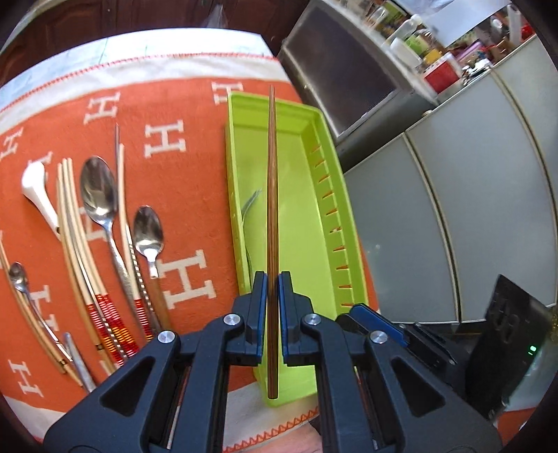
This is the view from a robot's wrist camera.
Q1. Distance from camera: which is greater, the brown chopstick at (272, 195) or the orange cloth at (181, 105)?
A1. Looks like the orange cloth.

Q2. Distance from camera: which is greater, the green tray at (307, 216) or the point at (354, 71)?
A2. Looks like the point at (354, 71).

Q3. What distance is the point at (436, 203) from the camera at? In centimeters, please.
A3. Depth: 43.3 cm.

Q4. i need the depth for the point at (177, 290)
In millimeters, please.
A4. Around 169 mm.

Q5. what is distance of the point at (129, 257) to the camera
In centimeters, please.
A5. Somewhere near 15.1 cm.

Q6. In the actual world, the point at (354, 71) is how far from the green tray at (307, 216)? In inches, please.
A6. It's about 23.0 in.

